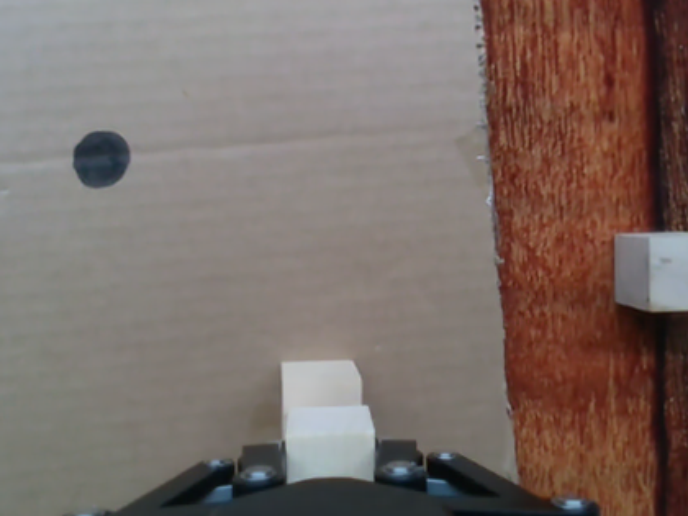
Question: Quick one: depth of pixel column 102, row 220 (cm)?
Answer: 29.0 cm.

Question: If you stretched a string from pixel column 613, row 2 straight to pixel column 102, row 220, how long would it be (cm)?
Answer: 22.9 cm.

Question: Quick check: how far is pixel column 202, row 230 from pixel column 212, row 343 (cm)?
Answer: 4.6 cm.

